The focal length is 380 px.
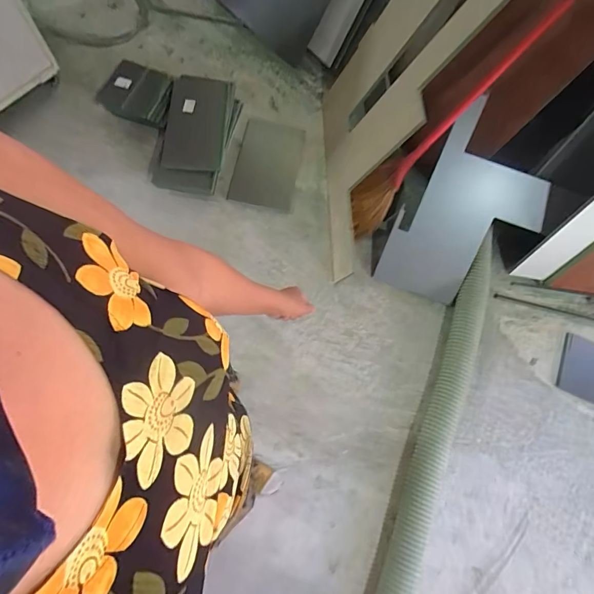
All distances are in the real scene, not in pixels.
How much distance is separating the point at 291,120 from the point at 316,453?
49.98 inches

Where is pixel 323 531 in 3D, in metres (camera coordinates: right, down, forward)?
(0.083, 0.735, 1.202)

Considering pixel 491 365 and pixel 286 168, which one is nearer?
pixel 491 365

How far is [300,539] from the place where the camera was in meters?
1.200

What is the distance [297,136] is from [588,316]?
1.295 meters

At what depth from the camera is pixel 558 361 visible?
1.381 metres

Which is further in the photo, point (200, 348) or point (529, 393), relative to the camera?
point (529, 393)

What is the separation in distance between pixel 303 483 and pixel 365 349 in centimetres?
49.1

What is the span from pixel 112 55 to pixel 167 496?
1789mm

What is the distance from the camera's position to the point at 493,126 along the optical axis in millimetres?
1228

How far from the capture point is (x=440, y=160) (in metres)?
1.350

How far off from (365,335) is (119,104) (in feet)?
4.029

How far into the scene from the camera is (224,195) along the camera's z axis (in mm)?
1490

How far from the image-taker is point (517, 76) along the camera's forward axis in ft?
3.665

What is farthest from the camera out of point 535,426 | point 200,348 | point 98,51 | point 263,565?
point 98,51

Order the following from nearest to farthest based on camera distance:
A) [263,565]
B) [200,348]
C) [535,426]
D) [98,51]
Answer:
[200,348] → [263,565] → [535,426] → [98,51]

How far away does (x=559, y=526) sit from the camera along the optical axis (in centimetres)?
121.5

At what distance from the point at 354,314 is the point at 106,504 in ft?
4.009

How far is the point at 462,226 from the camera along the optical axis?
4.648ft

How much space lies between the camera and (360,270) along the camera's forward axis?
143.7 centimetres

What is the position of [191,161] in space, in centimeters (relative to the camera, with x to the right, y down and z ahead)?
(-38.5, -49.3, 139.8)

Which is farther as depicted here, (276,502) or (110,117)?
(110,117)

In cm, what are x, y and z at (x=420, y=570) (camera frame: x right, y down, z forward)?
(37.5, 82.8, 115.8)
